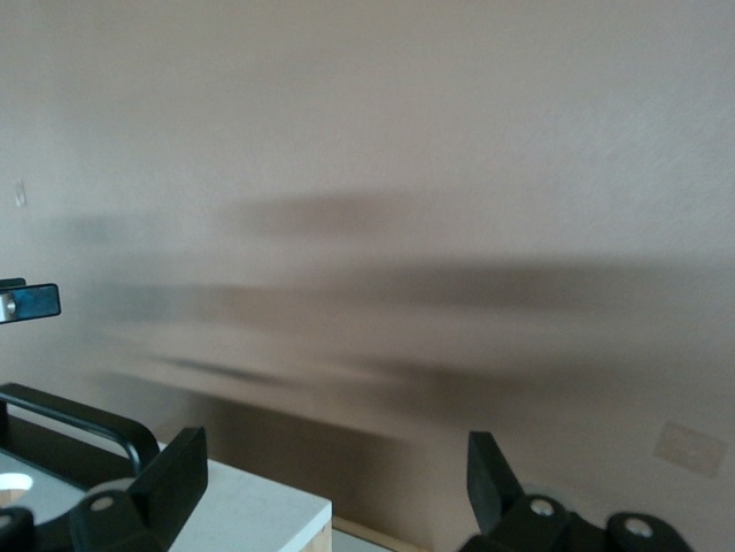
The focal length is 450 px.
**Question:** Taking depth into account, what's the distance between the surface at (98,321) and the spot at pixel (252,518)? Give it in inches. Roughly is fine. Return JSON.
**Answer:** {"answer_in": 15}

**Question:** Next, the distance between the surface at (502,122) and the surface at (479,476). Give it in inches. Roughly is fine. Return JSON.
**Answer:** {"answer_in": 8}

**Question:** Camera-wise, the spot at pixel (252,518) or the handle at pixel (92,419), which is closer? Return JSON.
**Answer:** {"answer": "spot at pixel (252,518)"}

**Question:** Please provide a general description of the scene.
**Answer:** The view is mostly a plain, pale wall crossed by soft, blurred shadows. Black gripper fingers appear along the bottom edge, and a white-topped surface with a black, handle-like item is at the lower left. A small dark object with a bluish face enters from the left edge.

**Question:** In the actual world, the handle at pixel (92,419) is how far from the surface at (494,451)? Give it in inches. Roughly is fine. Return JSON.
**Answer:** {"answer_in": 9}

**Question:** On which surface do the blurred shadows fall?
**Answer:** On the wall

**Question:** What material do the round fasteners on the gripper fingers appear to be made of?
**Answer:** Metal

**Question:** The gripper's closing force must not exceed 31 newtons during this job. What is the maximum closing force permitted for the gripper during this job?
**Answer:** The maximum permitted closing force is 31 newtons.

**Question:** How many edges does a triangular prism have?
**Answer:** Nine edges

